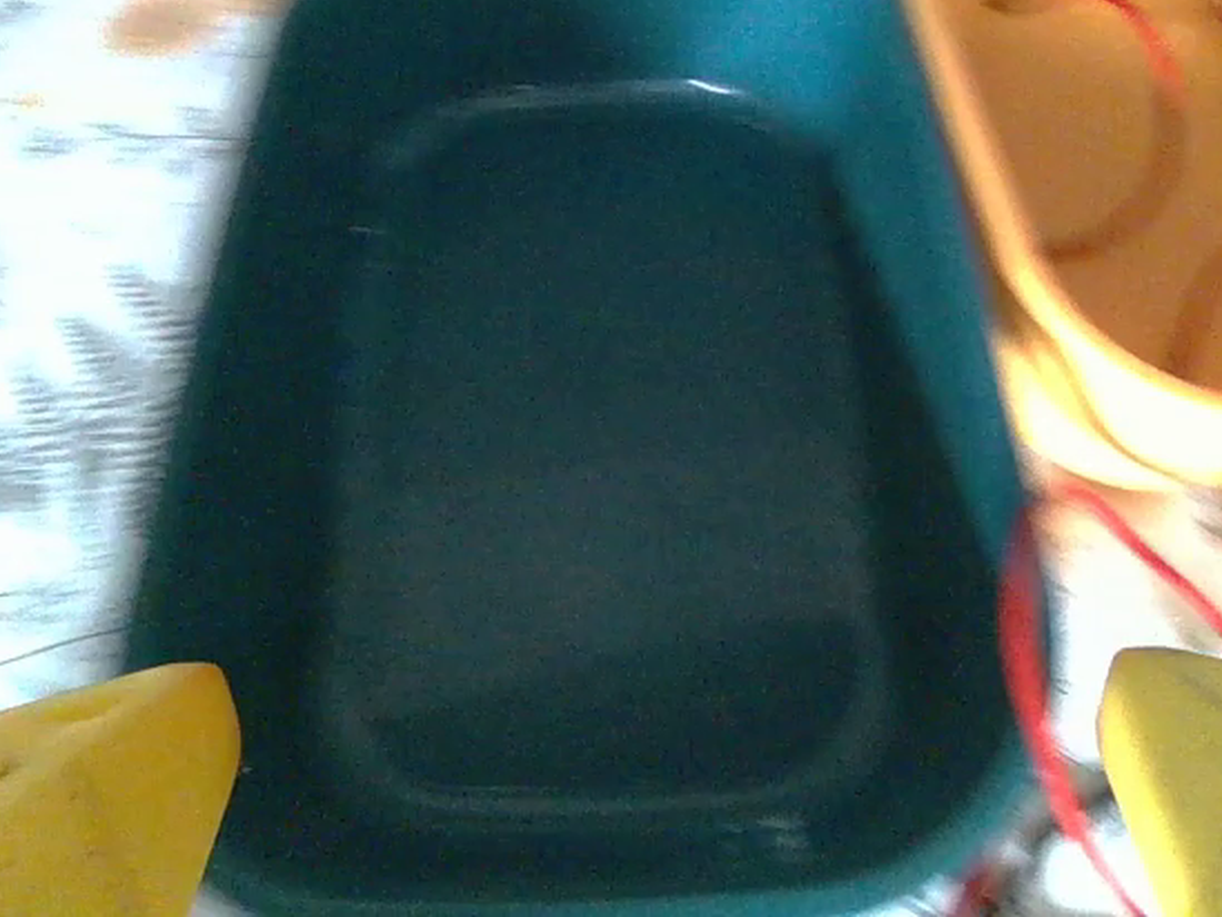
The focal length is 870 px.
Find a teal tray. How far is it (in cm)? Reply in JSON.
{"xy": [588, 504], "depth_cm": 22.3}
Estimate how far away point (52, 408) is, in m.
0.242
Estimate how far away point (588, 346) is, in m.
0.245
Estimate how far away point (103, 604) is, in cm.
21.6
